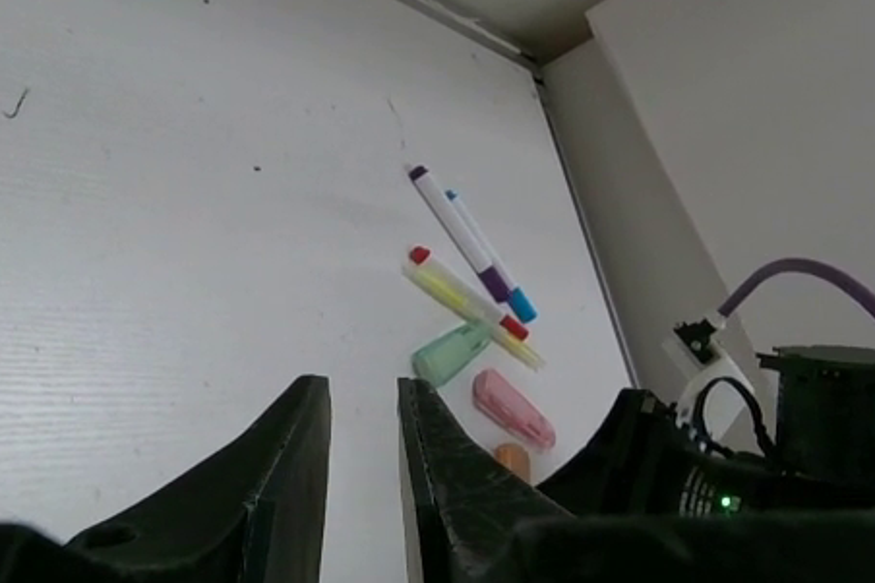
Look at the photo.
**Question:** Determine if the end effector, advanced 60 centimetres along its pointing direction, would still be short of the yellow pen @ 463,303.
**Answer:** no

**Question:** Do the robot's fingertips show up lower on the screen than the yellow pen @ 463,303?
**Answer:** yes

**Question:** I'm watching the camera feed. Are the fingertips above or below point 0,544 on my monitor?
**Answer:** above

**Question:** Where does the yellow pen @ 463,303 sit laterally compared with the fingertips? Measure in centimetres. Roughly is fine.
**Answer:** right: 6

